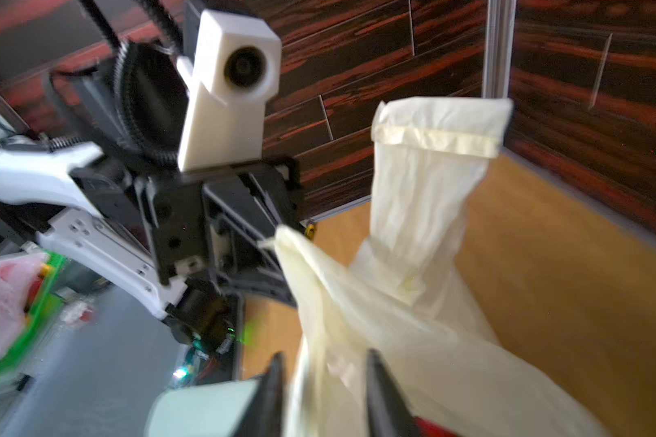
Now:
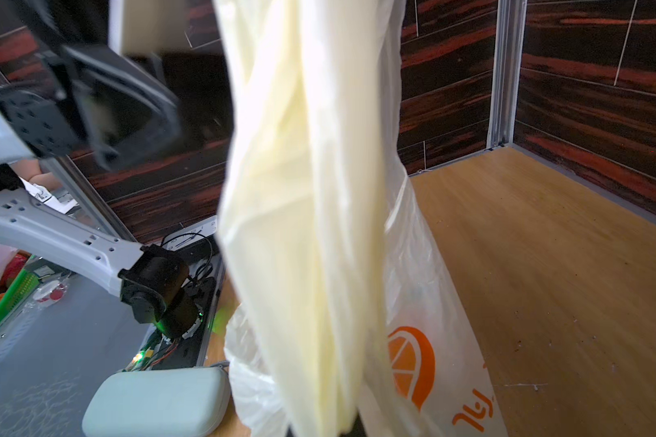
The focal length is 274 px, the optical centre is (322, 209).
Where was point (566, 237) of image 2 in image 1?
[552, 243]
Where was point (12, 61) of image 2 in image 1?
[27, 103]
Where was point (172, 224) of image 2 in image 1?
hidden
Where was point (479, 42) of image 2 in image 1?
[471, 57]
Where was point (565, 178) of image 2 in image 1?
[550, 185]
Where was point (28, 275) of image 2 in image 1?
[50, 296]
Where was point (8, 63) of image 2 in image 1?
[23, 105]
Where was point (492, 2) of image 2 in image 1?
[482, 20]
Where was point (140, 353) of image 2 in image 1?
[182, 369]
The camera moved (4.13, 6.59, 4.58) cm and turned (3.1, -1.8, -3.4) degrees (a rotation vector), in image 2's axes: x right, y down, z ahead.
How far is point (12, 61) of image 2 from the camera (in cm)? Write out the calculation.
In image 1: (27, 103)
Lens distortion: small, but non-square pixels can throw off triangulation
Depth by eye ≈ 52.5 cm
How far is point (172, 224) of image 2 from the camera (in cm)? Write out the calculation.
In image 1: hidden, so can't triangulate
Depth by eye ≈ 74.0 cm
